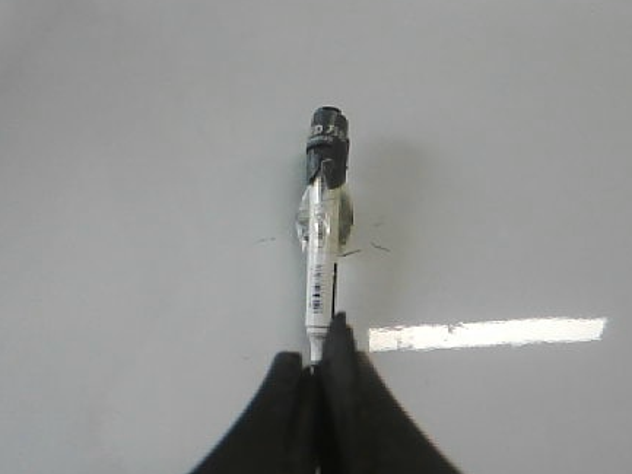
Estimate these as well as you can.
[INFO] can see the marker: yes
